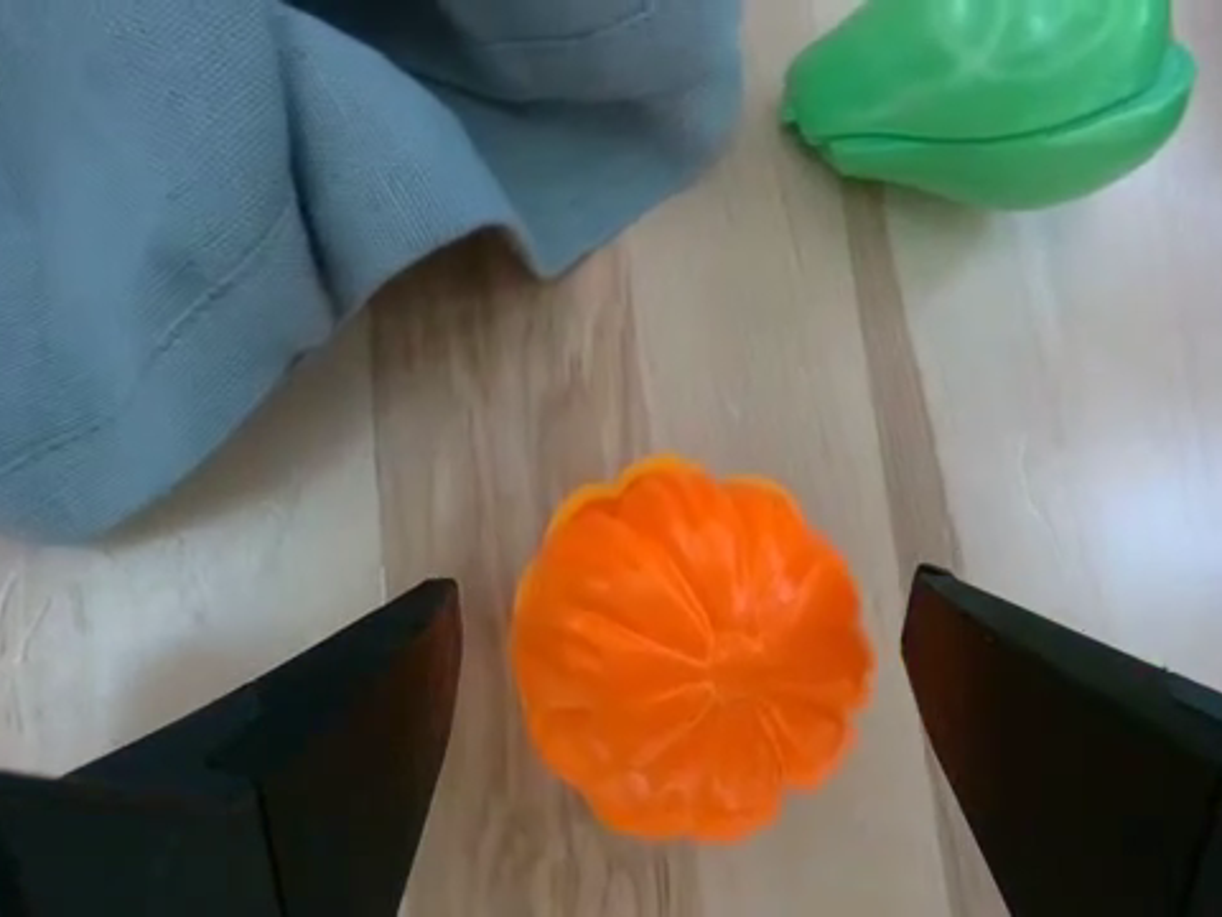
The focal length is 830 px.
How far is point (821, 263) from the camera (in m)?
0.15
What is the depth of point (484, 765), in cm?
13.0
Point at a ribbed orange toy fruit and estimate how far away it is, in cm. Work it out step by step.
Pixel: (691, 653)
Opposite edges: (564, 505), (798, 785)
Span in the image = √((798 - 564)² + (785 - 505)²) = 365 px
True span ≈ 4.9 cm
Distance = focal length × true span / span in the image = 830 × 4.9 / 365 = 11.1 cm
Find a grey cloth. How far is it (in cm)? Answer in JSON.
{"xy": [110, 187], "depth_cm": 9.3}
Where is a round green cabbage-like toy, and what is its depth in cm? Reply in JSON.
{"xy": [991, 103], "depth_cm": 12.8}
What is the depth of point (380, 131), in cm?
9.7
